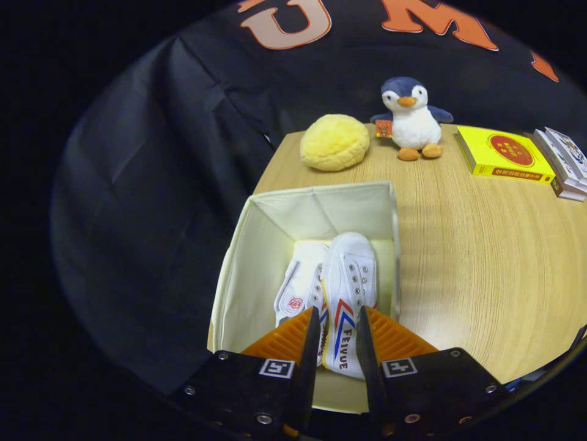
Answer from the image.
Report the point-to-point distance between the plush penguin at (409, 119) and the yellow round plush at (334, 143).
Approx. 17.5cm
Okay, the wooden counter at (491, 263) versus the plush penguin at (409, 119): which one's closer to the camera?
The wooden counter
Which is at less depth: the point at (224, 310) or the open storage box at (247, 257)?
The point at (224, 310)
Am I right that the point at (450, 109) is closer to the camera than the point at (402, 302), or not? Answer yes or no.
No
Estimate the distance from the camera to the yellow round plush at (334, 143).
Approx. 37.9cm
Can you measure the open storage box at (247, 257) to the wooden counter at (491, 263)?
Approx. 39.2cm
